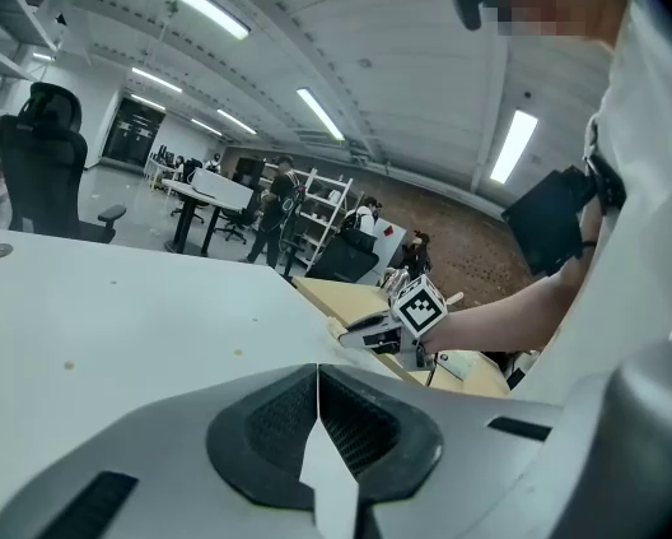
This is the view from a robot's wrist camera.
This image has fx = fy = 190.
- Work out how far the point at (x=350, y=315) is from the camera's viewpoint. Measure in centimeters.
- Somewhere near 63 centimetres.
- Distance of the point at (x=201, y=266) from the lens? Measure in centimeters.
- Roughly 41 centimetres from the viewpoint.
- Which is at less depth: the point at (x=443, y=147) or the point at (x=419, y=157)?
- It looks like the point at (x=443, y=147) is nearer.
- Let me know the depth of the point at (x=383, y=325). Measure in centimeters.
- Roughly 34 centimetres.
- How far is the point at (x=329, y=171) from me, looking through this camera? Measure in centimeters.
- 439 centimetres or so.
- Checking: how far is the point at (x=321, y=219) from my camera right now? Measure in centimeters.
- 387 centimetres from the camera.
